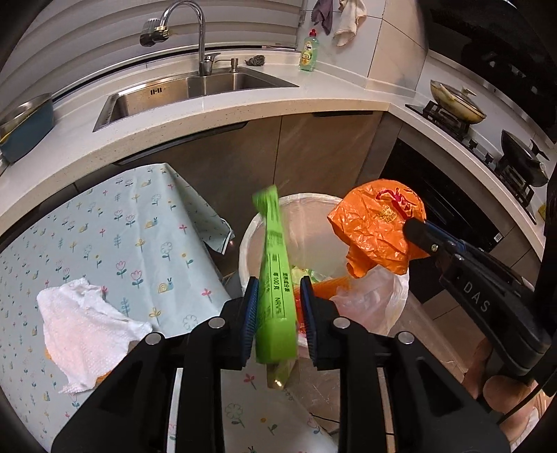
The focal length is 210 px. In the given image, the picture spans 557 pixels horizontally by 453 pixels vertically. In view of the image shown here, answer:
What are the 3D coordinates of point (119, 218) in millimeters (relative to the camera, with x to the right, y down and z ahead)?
(-237, -12, 253)

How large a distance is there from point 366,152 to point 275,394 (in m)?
0.934

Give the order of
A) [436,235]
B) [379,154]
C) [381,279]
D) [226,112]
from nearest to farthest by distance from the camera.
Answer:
[436,235], [381,279], [226,112], [379,154]

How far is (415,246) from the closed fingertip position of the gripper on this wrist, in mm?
117

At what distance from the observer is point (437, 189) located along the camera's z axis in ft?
2.162

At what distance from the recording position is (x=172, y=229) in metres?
0.254

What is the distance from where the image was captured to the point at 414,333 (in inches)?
33.80

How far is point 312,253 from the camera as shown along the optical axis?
44.8 centimetres

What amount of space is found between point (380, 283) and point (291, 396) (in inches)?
9.34

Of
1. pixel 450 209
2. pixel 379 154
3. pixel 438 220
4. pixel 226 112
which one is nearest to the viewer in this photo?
pixel 226 112

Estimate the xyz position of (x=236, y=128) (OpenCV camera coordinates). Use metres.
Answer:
(-0.093, -0.211, 0.424)

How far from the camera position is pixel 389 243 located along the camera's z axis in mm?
153

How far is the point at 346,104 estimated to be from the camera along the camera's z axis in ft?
1.798

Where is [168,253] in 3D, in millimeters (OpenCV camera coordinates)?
(-132, 33, 231)

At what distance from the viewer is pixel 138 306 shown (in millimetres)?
184

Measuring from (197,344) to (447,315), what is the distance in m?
1.214

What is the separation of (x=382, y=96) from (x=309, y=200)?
736 millimetres

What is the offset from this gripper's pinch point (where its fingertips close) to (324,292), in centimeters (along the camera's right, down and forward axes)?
(8.2, 8.5, 24.0)

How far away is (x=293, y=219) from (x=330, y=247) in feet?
0.347

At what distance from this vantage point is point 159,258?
225 mm

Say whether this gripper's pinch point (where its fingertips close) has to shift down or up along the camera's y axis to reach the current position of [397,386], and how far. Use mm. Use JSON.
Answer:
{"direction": "down", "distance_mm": 17}

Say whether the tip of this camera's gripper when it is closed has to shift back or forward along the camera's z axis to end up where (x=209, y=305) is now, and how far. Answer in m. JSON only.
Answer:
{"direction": "forward", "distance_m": 0.069}

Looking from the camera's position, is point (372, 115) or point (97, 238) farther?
point (372, 115)

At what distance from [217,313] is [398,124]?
872 mm

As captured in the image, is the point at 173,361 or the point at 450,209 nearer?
the point at 173,361

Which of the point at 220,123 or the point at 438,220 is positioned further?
the point at 438,220

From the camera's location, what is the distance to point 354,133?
0.708 meters
